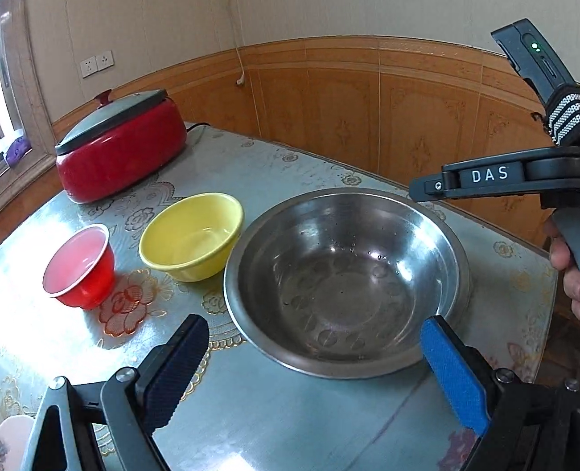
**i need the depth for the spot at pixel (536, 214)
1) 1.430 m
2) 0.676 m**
2

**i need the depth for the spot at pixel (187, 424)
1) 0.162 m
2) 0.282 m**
1

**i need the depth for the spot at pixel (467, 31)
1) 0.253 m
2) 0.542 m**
2

